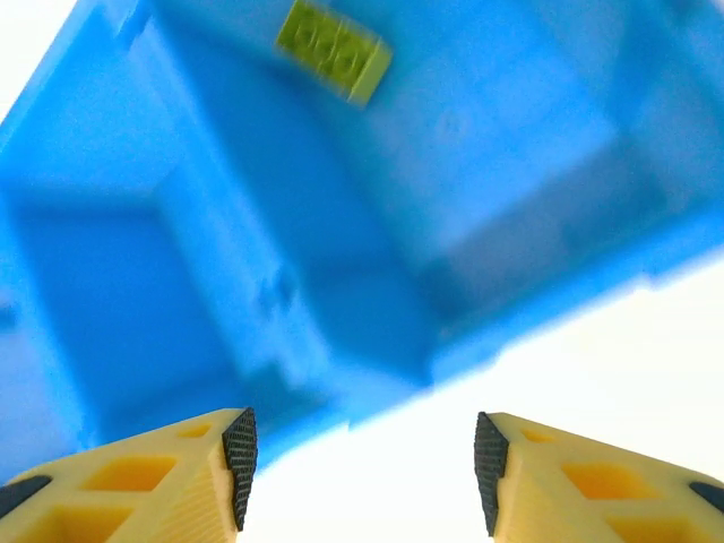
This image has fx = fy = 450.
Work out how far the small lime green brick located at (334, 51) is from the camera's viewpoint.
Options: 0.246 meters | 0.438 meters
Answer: 0.246 meters
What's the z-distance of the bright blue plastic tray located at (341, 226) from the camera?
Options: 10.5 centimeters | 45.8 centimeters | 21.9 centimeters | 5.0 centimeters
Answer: 21.9 centimeters
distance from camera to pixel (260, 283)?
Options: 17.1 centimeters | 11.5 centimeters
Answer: 17.1 centimeters
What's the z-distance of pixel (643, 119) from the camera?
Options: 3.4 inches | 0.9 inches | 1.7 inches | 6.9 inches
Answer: 6.9 inches
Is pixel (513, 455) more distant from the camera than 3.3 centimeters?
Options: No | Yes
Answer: Yes
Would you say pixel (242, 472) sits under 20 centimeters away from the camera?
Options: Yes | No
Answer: Yes
